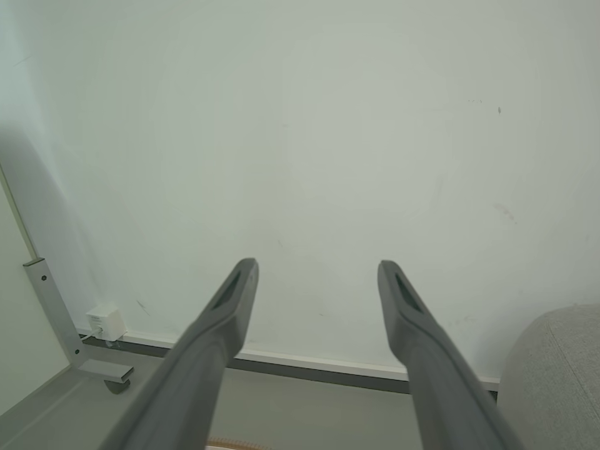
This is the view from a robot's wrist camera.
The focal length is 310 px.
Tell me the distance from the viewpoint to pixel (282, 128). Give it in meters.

roughly 0.585 m

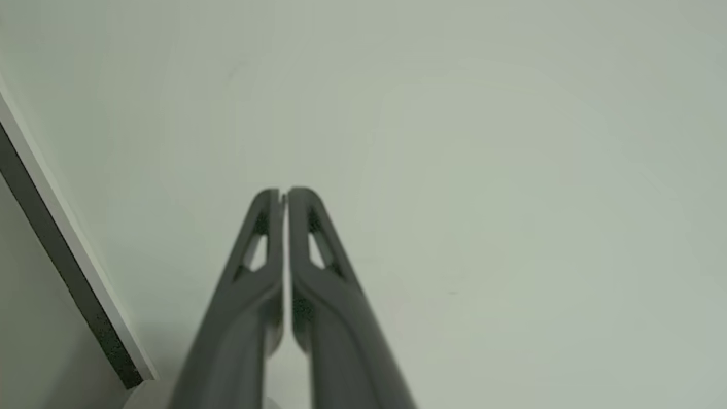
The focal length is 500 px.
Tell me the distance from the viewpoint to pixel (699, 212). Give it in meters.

roughly 0.726 m

